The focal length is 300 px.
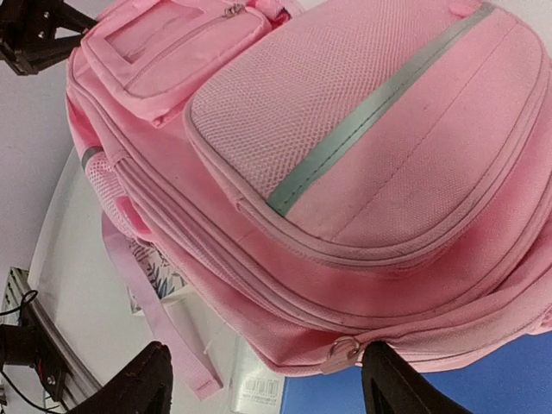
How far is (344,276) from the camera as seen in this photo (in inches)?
4.17

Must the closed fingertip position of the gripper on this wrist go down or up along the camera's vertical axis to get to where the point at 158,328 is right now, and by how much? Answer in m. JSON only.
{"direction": "down", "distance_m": 0.054}

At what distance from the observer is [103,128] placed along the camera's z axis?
15.4 cm

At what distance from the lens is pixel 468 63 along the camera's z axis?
4.64 inches

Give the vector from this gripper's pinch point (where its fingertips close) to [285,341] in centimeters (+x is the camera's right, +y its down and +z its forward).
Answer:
(0.3, -0.2, 0.8)

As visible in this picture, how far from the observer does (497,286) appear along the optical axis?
0.093 meters

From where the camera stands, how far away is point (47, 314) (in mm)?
365

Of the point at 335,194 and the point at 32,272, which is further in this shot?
the point at 32,272

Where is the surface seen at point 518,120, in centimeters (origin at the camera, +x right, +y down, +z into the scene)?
(11.9, -4.2, 10.3)

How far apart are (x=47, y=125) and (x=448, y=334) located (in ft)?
2.079

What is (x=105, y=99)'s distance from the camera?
0.165m

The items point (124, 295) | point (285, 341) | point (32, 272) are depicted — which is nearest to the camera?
point (285, 341)

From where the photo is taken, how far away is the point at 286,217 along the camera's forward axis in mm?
110

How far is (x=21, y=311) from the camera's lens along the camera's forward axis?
37.3 cm

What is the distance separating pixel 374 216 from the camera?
0.106 metres

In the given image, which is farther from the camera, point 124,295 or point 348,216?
point 124,295

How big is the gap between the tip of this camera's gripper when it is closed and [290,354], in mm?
9

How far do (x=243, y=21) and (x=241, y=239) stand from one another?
15.3 centimetres

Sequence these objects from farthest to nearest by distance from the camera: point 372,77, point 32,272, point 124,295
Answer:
point 32,272, point 124,295, point 372,77

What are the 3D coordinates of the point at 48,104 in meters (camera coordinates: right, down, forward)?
(-0.418, -0.195, 0.431)

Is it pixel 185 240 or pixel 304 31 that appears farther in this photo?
pixel 304 31

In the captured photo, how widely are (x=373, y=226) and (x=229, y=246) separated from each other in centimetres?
5.4

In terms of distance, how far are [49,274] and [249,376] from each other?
398 mm

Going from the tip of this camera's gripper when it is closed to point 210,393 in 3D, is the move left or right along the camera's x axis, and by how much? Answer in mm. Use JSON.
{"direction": "left", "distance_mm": 53}

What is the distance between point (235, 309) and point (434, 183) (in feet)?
0.302

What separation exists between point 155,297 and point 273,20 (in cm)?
24.3

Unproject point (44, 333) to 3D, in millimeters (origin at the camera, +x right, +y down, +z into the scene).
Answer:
(-343, 191, 334)
